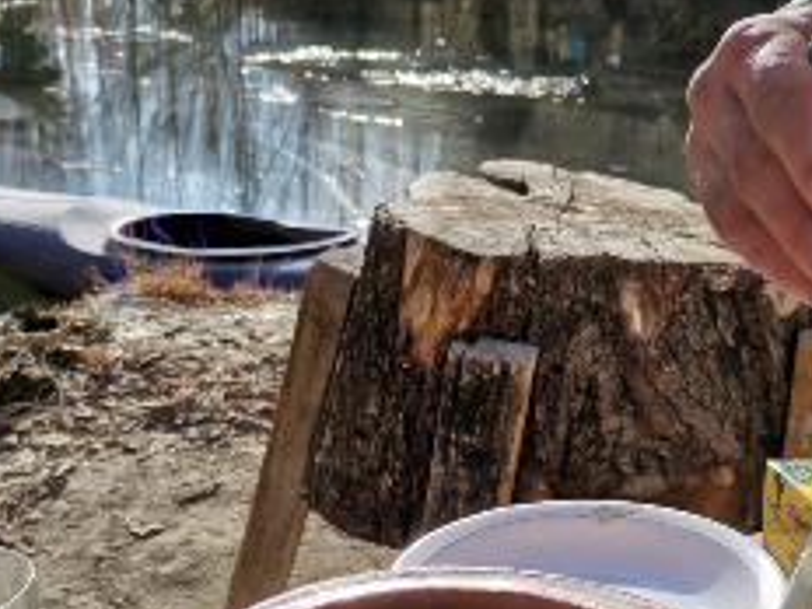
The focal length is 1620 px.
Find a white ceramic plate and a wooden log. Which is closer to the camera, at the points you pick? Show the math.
White ceramic plate: pixel (624, 558), depth ≈ 85.5 cm
Wooden log: pixel (593, 334), depth ≈ 150.1 cm
Depths: 85.5 < 150.1
Closer to the camera: white ceramic plate
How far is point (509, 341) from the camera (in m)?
1.489
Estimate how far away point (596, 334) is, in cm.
150.1
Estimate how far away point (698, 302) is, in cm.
151.8
